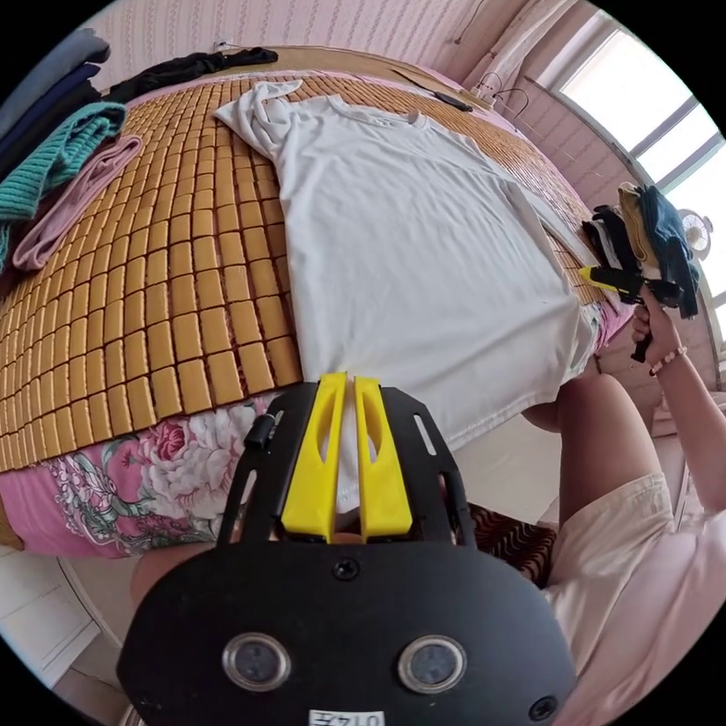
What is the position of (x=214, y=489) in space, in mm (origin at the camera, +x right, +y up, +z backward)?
(-107, -91, -145)

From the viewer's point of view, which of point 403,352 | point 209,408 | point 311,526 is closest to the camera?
point 311,526

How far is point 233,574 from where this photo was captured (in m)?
0.039

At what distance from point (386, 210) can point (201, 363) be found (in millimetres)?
243

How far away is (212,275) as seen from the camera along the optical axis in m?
0.180

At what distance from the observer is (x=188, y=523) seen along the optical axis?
13.5 cm

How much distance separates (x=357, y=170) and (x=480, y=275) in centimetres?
20.2

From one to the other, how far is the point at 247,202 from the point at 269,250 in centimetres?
7.1

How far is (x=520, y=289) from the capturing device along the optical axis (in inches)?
10.97

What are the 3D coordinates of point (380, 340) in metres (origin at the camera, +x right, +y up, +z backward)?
(0.015, 0.019, -0.205)

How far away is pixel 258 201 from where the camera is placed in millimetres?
212

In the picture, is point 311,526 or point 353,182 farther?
point 353,182

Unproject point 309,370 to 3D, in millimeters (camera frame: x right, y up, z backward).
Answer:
(-39, -6, -177)

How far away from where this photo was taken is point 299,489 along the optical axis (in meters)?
0.067

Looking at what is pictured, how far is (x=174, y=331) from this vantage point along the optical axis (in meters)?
0.158

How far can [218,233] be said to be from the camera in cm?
19.1

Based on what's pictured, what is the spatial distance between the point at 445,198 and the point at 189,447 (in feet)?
1.323

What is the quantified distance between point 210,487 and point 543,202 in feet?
2.598

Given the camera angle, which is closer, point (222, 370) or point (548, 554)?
point (222, 370)

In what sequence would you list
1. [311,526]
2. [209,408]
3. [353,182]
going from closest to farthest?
[311,526] < [209,408] < [353,182]

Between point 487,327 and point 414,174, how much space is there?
245mm

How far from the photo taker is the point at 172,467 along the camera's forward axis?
0.137 m
